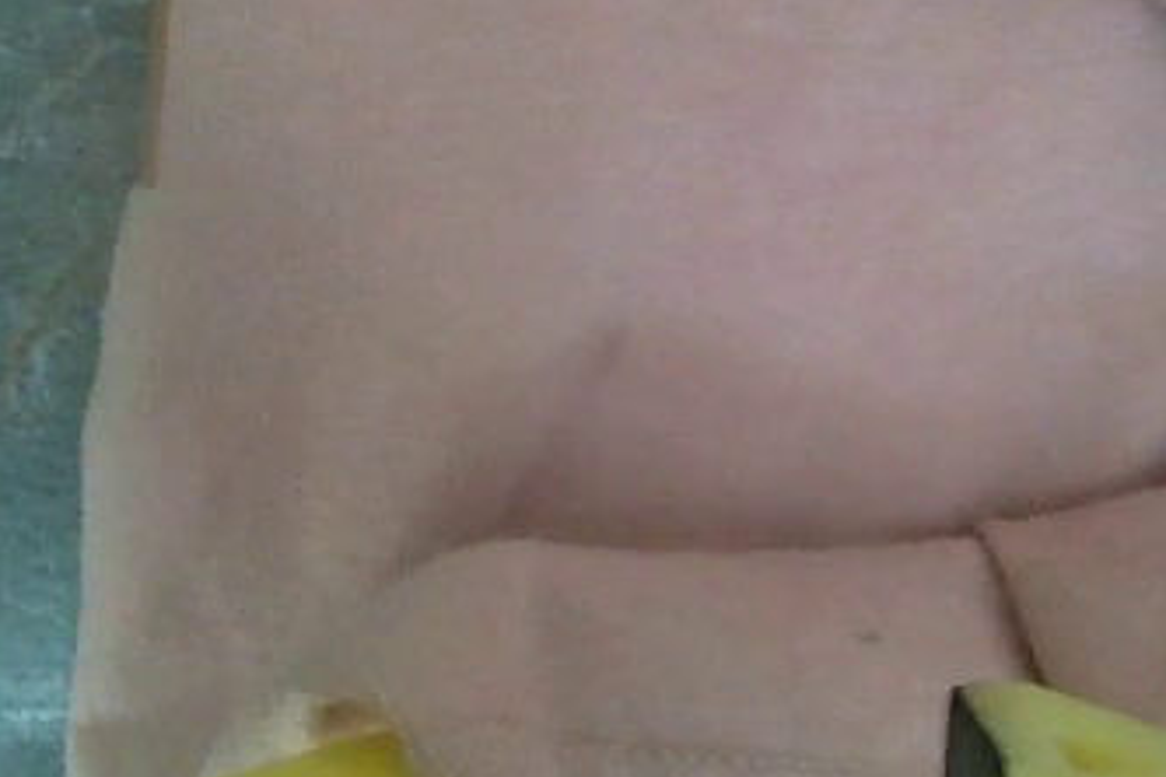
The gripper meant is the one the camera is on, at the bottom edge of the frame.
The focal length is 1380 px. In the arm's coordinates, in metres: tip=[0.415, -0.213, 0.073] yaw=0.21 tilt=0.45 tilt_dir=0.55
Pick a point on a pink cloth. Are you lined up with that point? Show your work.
Pink cloth: at (992, 26)
Going straight down, the gripper lands at: (574, 588)
Offset right in the picture ≈ 0.057 m
Offset up in the picture ≈ 0.040 m
Picture right, in the arm's axes = (cos(yaw), sin(yaw)) = (cos(0.21), sin(0.21)) = (0.978, 0.208)
Picture up, in the arm's axes = (-sin(yaw), cos(yaw)) = (-0.208, 0.978)
Move = offset right × picture right + offset up × picture up = 0.057 × (0.978, 0.208) + 0.040 × (-0.208, 0.978) = (0.047, 0.051) m
Goal = tip + move = (0.415, -0.213) + (0.047, 0.051) = (0.462, -0.162) m
Length of the move = √(0.047² + 0.051²) = 0.069 m
Lined up (within 0.02 m)? 0.069 ≥ 0.02, so no
